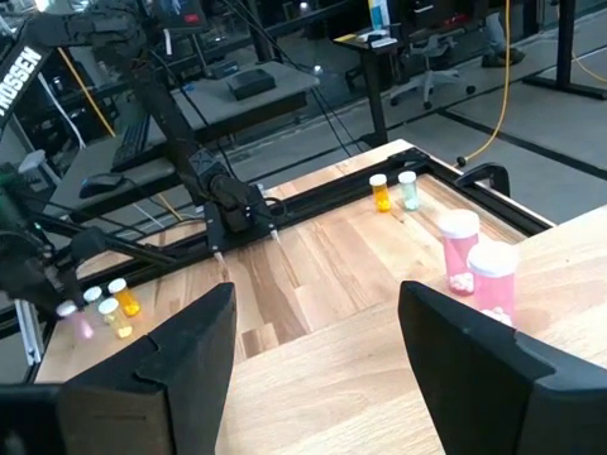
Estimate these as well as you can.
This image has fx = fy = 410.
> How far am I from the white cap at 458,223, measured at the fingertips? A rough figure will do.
8 inches
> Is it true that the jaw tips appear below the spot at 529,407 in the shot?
no
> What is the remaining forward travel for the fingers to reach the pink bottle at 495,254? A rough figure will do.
5 inches
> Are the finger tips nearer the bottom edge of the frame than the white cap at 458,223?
yes
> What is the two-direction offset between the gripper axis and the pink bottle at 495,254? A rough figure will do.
right by 4 inches, down by 2 inches
